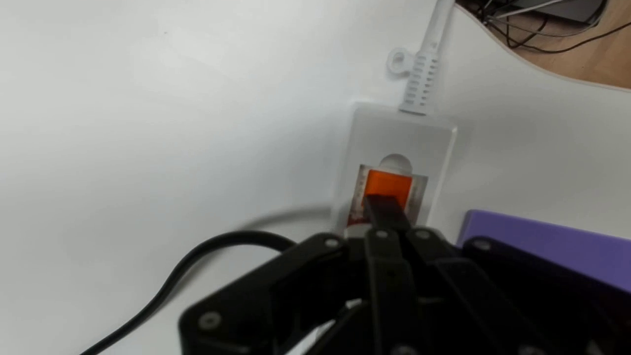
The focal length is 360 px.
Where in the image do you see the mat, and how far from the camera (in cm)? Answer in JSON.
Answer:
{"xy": [547, 246], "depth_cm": 22.4}

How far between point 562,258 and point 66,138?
31.5 cm

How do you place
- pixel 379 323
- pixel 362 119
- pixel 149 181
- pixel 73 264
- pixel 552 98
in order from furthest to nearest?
pixel 73 264
pixel 149 181
pixel 552 98
pixel 362 119
pixel 379 323

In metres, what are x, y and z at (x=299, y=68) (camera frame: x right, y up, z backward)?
(-0.009, 0.061, -0.201)

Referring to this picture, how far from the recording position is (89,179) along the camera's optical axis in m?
0.23

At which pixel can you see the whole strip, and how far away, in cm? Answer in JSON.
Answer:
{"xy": [402, 132], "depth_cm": 17.4}

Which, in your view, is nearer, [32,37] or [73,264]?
[32,37]

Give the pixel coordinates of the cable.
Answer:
[438,24]

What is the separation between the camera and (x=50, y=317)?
26.3 centimetres

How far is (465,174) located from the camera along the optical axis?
0.21 m

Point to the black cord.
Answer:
(246, 238)

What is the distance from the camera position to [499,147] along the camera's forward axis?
208 millimetres

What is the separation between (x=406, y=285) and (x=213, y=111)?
0.523ft

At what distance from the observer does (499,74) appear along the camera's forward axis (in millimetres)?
195

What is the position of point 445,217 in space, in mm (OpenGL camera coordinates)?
(79, -24, -223)

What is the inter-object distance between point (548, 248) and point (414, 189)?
11.1 cm

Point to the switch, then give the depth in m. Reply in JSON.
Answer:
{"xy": [389, 184], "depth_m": 0.181}

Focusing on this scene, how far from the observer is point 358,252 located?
0.13 m

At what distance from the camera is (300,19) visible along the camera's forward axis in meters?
0.19

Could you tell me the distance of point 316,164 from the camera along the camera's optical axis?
0.22 meters

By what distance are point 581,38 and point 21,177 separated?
3.676 ft
